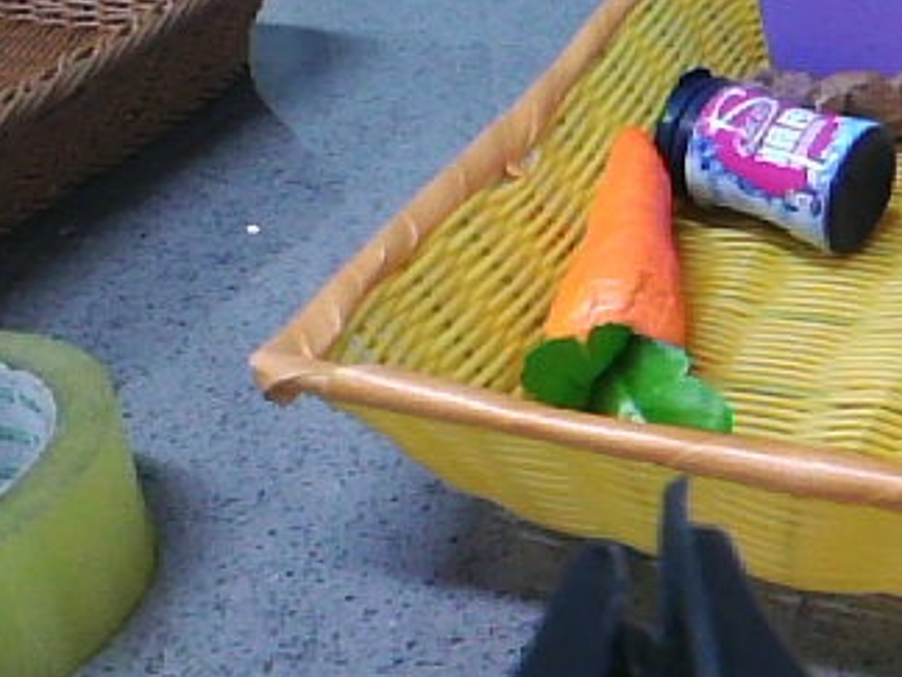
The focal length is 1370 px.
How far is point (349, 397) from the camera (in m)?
0.33
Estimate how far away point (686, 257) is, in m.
0.49
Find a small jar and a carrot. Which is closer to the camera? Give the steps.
Small jar: pixel (786, 162), depth: about 47.2 cm
Carrot: pixel (624, 279), depth: about 39.9 cm
Comparison: 39.9 < 47.2
Answer: carrot
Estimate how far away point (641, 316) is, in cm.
38.6
